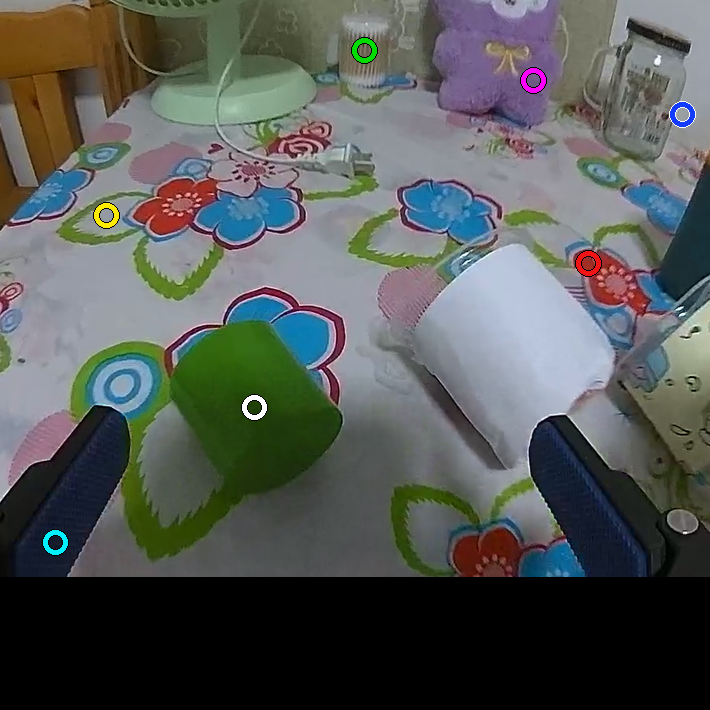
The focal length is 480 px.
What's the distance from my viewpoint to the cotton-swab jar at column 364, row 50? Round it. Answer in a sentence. In this image, the depth of the cotton-swab jar at column 364, row 50 is roughly 0.48 metres.
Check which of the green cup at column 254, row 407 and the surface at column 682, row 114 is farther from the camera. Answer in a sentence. Between the green cup at column 254, row 407 and the surface at column 682, row 114, the greater distance from the camera belongs to the surface at column 682, row 114.
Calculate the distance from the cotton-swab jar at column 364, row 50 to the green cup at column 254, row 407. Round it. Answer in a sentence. The actual distance between the cotton-swab jar at column 364, row 50 and the green cup at column 254, row 407 is close to 0.45 metres.
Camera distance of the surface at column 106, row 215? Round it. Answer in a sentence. The surface at column 106, row 215 is at a depth of 0.30 metres.
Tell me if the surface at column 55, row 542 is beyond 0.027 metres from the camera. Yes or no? yes
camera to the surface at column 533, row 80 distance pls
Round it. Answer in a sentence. The distance between the lens and the surface at column 533, row 80 is 0.43 metres.
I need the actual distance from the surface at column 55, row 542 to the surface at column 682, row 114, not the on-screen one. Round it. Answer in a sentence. The vector from the surface at column 55, row 542 to the surface at column 682, row 114 has a length of 0.76 metres.
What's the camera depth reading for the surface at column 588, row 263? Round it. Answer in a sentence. The surface at column 588, row 263 lies at roughly 0.30 metres from the camera.
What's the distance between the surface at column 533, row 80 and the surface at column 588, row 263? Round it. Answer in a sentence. A straight line from the surface at column 533, row 80 to the surface at column 588, row 263 would be 0.24 metres long.
